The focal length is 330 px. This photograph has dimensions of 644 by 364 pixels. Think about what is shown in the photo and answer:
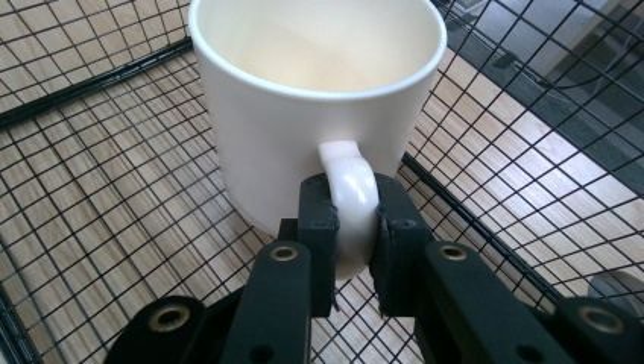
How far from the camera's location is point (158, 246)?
164 millimetres

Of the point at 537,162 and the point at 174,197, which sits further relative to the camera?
the point at 537,162

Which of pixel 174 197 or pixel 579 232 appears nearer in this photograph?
pixel 174 197

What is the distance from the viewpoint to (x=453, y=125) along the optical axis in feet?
0.761

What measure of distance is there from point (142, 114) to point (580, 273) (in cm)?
27.8

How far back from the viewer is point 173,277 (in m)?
0.158

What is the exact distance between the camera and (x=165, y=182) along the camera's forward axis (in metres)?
0.181

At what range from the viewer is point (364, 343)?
157mm

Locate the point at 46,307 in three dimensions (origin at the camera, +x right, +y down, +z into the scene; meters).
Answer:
(-0.122, 0.056, 0.145)

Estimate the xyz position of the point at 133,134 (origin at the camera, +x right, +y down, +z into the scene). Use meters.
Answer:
(-0.110, -0.028, 0.192)

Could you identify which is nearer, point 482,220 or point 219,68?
point 219,68

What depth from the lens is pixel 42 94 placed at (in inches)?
7.67

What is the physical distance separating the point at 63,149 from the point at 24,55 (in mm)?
81

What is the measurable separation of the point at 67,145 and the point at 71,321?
0.315ft

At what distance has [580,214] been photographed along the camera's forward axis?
21.3 centimetres

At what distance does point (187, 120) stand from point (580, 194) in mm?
261

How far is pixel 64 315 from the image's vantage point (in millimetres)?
145
